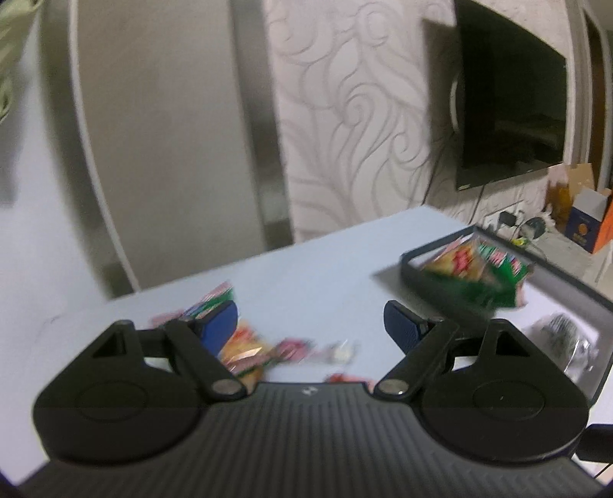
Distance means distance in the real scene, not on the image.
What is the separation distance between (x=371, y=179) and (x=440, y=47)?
41.6 centimetres

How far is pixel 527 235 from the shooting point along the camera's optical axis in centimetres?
102.5

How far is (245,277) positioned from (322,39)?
0.466 m

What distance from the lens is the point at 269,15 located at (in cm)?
40.3

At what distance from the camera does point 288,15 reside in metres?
0.416

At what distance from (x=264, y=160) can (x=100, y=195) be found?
29.2 centimetres

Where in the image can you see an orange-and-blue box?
[586,222]

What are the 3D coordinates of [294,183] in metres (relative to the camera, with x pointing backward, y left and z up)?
(-0.570, 0.033, 0.108)

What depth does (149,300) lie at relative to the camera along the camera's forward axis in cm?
37.2

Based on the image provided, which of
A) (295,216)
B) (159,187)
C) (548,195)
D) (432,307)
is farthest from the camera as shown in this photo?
(548,195)

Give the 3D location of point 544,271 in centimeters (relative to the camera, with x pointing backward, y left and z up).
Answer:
(-29.3, -32.3, -4.7)

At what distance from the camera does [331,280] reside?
38.5 centimetres

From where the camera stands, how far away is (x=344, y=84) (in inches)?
20.48

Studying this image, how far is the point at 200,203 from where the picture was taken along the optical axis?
460mm

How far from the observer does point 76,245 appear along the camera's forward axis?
417 mm

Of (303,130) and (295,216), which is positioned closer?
(303,130)

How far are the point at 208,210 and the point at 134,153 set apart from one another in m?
0.165

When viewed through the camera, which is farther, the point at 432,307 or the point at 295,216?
the point at 295,216
